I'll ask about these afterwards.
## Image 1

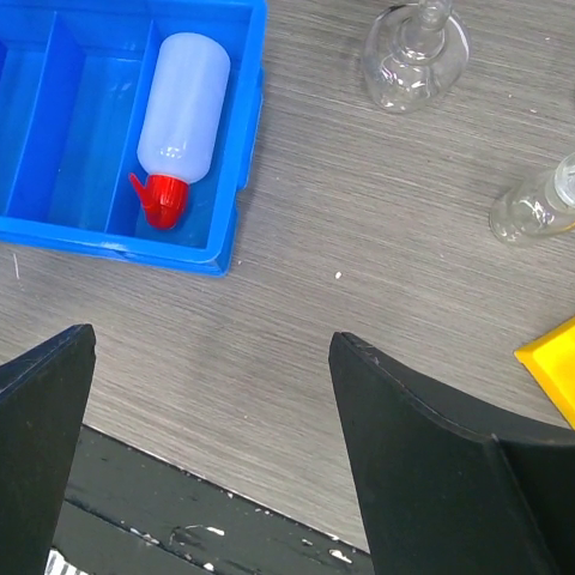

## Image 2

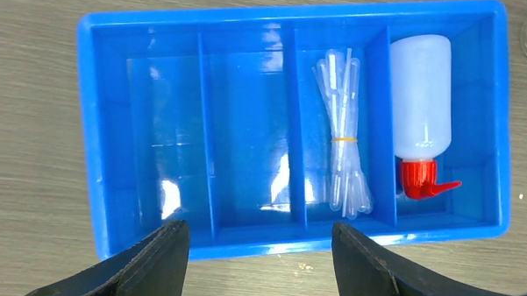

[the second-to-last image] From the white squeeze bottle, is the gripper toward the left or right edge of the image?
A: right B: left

A

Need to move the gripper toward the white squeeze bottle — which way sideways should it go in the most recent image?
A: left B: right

B

